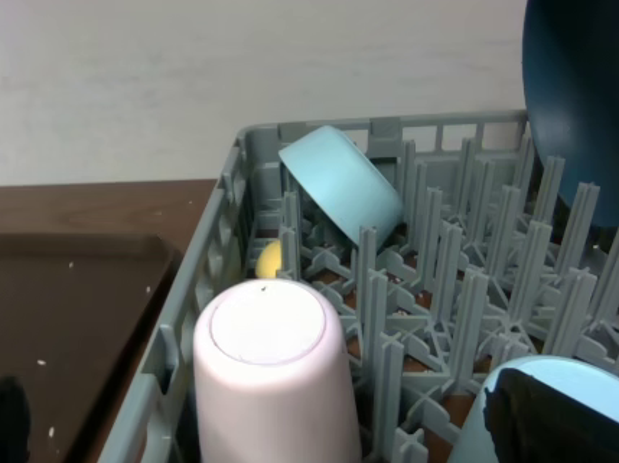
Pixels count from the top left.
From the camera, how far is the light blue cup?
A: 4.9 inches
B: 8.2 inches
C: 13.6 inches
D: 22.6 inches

C

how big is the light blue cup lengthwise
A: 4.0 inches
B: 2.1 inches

A

